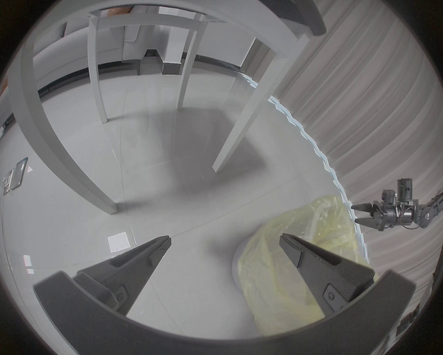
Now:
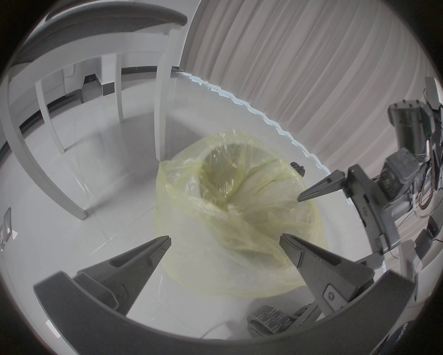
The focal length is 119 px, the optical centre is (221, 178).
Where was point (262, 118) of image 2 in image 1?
[313, 146]
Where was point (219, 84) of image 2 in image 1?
[278, 97]
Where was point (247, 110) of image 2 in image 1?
[299, 133]
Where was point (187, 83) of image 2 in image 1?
[245, 86]
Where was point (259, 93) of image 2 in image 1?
[317, 119]
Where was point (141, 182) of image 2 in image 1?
[190, 191]
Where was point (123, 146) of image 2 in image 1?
[176, 139]
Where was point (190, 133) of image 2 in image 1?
[248, 146]
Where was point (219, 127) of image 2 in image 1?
[276, 147]
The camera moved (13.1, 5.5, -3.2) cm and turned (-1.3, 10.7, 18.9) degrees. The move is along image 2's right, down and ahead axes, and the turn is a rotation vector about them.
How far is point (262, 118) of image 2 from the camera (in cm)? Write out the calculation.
Match in image 1: (313, 146)
Lens distortion: too large to triangulate
Depth by eye ≈ 120.8 cm
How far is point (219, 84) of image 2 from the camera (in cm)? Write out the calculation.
Match in image 1: (278, 97)
Lens distortion: too large to triangulate
Depth by eye ≈ 128.3 cm
